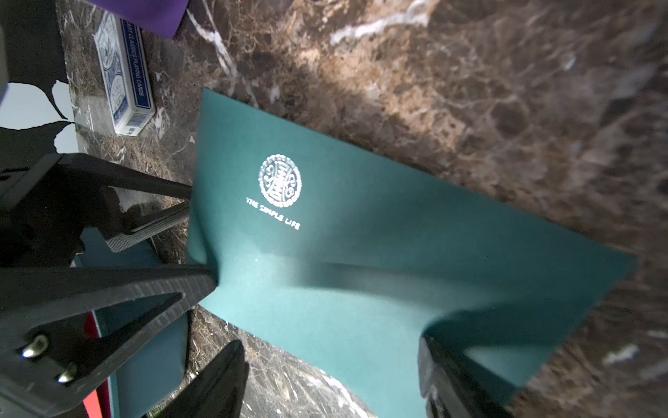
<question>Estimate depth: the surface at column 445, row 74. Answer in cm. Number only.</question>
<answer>8.1</answer>
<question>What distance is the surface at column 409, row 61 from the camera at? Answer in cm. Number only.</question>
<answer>8.7</answer>
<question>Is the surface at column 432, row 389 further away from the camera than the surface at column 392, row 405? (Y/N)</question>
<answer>N.</answer>
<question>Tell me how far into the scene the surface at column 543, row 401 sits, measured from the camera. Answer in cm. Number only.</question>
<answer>7.7</answer>
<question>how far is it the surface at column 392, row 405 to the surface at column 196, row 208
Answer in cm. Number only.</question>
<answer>13.9</answer>
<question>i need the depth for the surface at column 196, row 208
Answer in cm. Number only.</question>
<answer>13.5</answer>
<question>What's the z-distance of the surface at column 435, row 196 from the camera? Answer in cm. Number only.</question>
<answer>8.5</answer>
